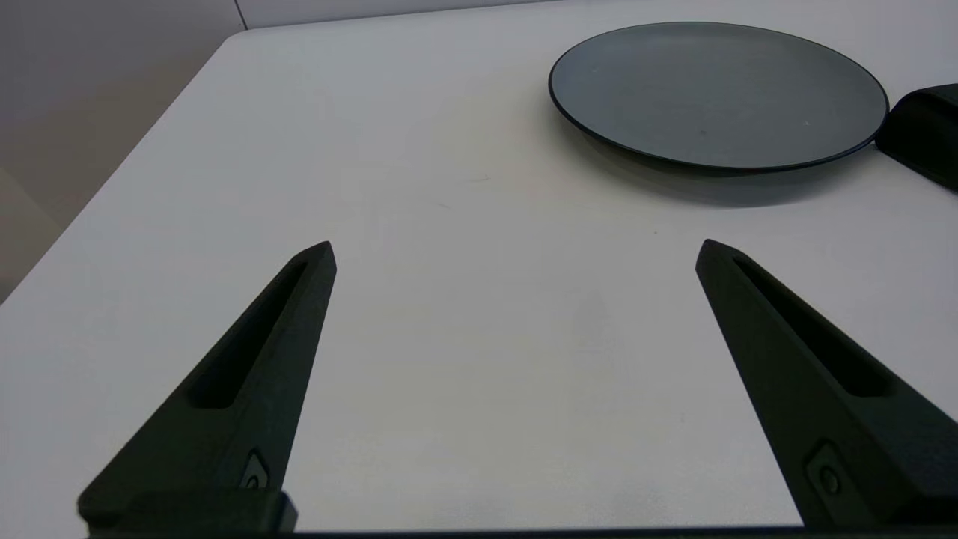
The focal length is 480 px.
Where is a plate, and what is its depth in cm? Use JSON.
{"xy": [706, 94], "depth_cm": 36.1}
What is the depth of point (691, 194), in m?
0.29
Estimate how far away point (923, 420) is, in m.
0.07
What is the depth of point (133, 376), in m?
0.23
